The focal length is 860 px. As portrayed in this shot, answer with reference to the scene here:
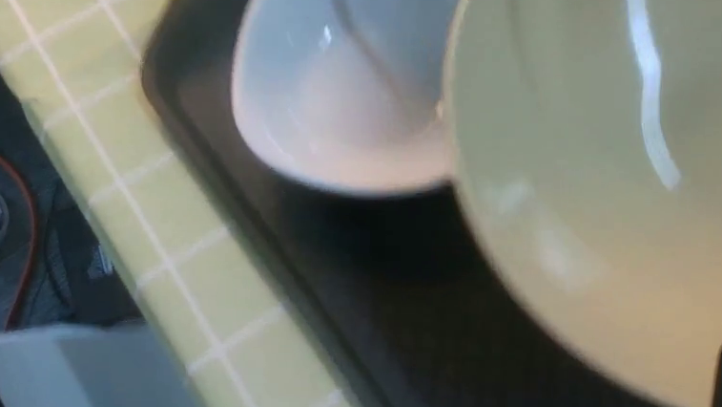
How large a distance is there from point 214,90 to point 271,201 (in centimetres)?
6.1

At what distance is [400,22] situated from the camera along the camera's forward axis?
1.303 feet

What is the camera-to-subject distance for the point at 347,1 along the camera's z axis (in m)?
0.39

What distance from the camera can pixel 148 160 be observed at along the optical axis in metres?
0.41

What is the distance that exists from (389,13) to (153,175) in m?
0.13

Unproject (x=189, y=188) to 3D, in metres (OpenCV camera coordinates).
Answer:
(-0.078, -0.007, 0.404)

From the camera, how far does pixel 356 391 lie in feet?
1.22

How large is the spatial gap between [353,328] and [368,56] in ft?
0.40

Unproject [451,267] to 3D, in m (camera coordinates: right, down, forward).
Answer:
(0.040, 0.029, 0.385)

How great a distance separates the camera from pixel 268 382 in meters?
0.38

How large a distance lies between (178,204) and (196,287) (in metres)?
0.04

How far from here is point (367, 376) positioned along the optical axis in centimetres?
37.2

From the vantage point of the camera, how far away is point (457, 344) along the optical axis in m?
0.38

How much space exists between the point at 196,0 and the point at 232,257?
117mm

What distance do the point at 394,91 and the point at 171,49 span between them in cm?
10.4

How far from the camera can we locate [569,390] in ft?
1.19

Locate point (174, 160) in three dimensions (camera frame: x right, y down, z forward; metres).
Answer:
(-0.085, -0.020, 0.408)

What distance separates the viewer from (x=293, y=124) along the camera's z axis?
381 millimetres
